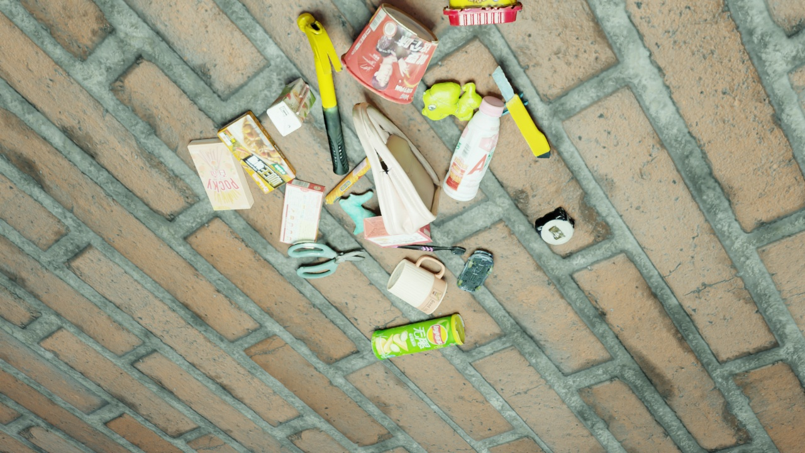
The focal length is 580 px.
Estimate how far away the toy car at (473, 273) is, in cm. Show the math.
Opposite edges: (487, 250), (466, 291)
Physical size across the line of sight ≈ 9.7 cm
Apparent size = √((487 - 466)² + (291 - 250)²) = 46 px
Depth = focal length × physical size / apparent size = 580 × 9.7 / 46 = 122.3 cm
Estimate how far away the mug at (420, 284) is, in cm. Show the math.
Opposite edges: (396, 266), (444, 296)
Physical size across the line of sight ≈ 12.3 cm
Apparent size = √((444 - 396)² + (296 - 266)²) = 57 px
Depth = focal length × physical size / apparent size = 580 × 12.3 / 57 = 125.2 cm
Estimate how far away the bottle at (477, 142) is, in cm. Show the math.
Opposite edges: (496, 97), (454, 199)
Physical size across the line of sight ≈ 19.9 cm
Apparent size = √((496 - 454)² + (199 - 97)²) = 110 px
Depth = focal length × physical size / apparent size = 580 × 19.9 / 110 = 104.9 cm
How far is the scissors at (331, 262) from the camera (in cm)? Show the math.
Opposite edges: (288, 253), (366, 253)
Physical size across the line of sight ≈ 17.2 cm
Apparent size = 366 - 288 = 78 px
Depth = focal length × physical size / apparent size = 580 × 17.2 / 78 = 127.9 cm
